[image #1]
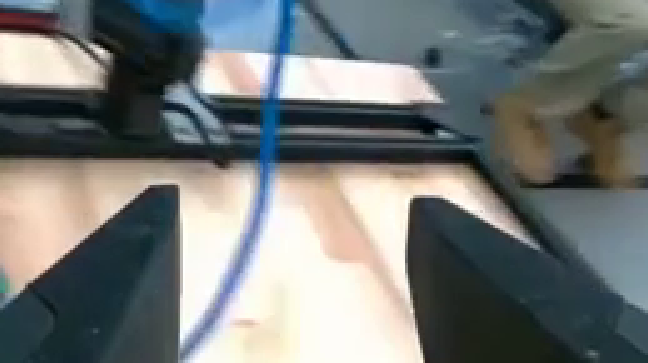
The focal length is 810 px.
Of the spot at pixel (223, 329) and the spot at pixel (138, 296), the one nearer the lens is the spot at pixel (138, 296).
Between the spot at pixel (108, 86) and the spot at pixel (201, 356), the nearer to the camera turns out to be the spot at pixel (201, 356).
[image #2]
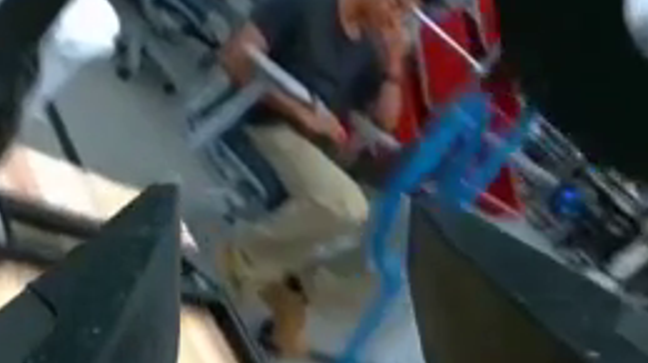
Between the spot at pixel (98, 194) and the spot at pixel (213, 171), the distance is 1568 millimetres.
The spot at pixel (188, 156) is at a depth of 3318 millimetres.
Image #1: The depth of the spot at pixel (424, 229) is 102 millimetres.
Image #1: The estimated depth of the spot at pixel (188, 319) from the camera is 555 millimetres.
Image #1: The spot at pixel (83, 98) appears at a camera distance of 665 millimetres.
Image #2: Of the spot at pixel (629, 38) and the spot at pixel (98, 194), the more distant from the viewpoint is the spot at pixel (98, 194).
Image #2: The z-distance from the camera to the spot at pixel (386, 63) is 2657 millimetres.
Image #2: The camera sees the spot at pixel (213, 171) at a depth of 2426 millimetres.
